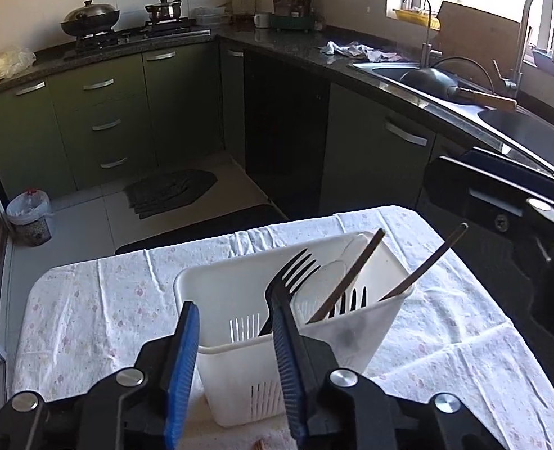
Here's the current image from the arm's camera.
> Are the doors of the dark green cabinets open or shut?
The dark green cabinet doors are shut.
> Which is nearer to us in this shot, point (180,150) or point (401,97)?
point (401,97)
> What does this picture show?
A black robotic gripper is positioned over a white plastic holder containing a black fork and other utensils on a cloth-covered table, with dark cabinets, a stove and a sink in the background.
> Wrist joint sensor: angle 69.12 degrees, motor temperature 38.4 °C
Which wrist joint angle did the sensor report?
The wrist joint angle was 69.12 degrees.
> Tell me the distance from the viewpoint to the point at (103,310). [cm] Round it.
approx. 36cm
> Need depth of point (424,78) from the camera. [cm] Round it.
approx. 91cm
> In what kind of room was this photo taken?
A kitchen
